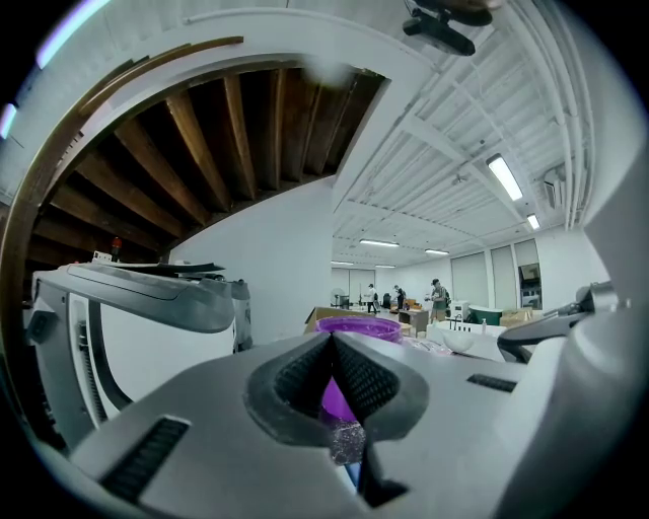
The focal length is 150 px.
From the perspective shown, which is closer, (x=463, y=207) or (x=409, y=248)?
(x=463, y=207)

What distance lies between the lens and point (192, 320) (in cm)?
24.2

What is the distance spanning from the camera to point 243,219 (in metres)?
1.431

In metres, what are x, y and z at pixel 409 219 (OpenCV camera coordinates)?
(1.729, -0.836, 3.011)

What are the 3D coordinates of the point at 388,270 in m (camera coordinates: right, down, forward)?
(2.356, 0.465, 5.732)

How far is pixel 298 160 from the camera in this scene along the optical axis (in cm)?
130.2

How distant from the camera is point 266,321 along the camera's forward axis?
1.431 meters

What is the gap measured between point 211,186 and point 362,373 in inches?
54.56

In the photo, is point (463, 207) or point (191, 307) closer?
point (191, 307)

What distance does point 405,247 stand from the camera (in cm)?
450.9

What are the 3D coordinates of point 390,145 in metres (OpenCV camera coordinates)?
(0.701, -1.274, 1.420)

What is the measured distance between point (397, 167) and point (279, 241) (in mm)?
1757

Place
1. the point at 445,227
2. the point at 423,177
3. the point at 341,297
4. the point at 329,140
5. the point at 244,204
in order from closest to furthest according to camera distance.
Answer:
the point at 329,140, the point at 244,204, the point at 423,177, the point at 445,227, the point at 341,297

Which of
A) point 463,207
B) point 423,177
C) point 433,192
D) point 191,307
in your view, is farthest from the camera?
point 463,207

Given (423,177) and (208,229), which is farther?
(423,177)

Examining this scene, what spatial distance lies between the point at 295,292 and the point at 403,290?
16.479 feet

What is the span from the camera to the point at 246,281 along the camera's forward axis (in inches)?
55.22

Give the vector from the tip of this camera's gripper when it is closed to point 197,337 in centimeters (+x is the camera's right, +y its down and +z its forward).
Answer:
(-28.0, 11.1, 12.8)

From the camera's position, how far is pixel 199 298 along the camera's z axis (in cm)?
28.7

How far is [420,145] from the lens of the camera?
1343 millimetres

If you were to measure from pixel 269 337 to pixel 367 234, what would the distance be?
11.186 ft

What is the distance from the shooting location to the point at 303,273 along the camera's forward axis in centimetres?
164.4

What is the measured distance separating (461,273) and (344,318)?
6.117 m

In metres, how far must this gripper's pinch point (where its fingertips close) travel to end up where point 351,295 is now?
5.569

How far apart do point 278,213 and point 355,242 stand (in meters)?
2.942

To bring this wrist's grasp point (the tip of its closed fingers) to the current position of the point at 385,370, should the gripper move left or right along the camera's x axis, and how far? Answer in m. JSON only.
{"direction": "right", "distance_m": 0.017}

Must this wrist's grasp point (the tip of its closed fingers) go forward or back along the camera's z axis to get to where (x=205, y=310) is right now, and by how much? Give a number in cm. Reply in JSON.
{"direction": "forward", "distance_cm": 17.6}
